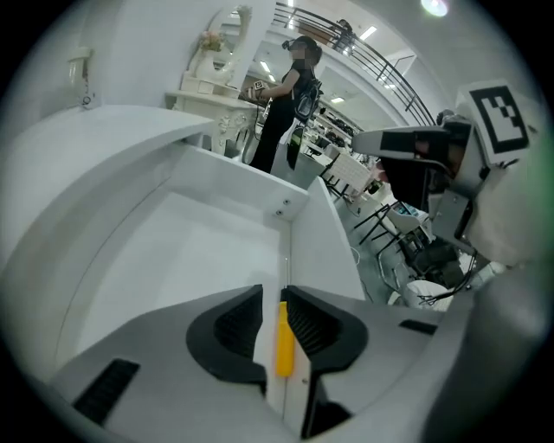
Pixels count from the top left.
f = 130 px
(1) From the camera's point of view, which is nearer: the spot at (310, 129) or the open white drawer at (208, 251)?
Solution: the open white drawer at (208, 251)
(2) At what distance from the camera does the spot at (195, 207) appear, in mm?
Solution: 209 mm
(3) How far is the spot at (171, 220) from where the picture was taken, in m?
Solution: 0.175 m
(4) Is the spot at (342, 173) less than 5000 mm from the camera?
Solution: yes
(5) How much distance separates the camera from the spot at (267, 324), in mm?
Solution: 146 mm
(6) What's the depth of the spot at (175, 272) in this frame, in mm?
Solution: 138 mm
